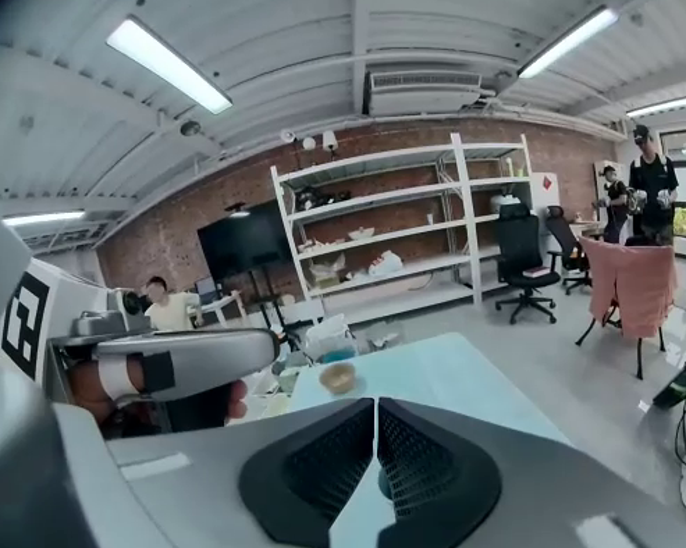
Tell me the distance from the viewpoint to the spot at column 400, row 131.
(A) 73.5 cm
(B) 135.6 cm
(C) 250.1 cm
C
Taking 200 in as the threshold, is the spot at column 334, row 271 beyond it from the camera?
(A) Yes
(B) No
B
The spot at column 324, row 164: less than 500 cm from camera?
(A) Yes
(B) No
A
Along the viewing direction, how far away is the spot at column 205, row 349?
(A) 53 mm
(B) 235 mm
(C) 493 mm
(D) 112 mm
D
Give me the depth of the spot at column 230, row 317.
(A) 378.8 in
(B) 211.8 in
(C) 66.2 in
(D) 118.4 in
D
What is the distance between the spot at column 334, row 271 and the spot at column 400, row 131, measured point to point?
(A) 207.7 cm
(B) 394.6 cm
A
